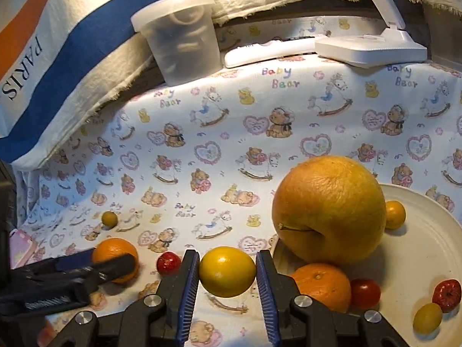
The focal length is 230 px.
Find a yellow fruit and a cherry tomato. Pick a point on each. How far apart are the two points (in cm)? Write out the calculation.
Yellow fruit: at (226, 272), depth ≈ 11.9 cm
Cherry tomato: at (365, 293), depth ≈ 13.5 cm
Difference across the image ≈ 10.3 cm
Depth difference = 13.5 - 11.9 = 1.6 cm
Distance = sqrt(difference across the image^2 + depth difference^2) = sqrt(10.3^2 + 1.6^2) = 10.4 cm
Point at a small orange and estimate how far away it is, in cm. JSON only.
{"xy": [325, 286], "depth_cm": 13.3}
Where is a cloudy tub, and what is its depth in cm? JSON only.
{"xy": [182, 38], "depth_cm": 21.5}
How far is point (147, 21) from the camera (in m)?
0.196
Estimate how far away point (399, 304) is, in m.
0.133
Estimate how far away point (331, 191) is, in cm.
13.3
